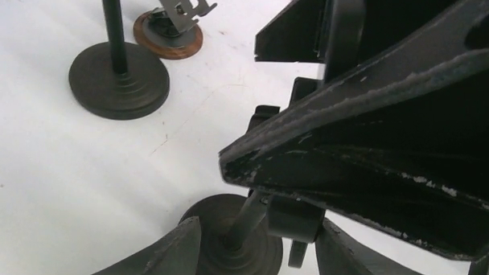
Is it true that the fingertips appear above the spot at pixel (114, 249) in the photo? yep
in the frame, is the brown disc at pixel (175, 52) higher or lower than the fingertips higher
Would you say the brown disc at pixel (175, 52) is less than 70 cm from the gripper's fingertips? yep
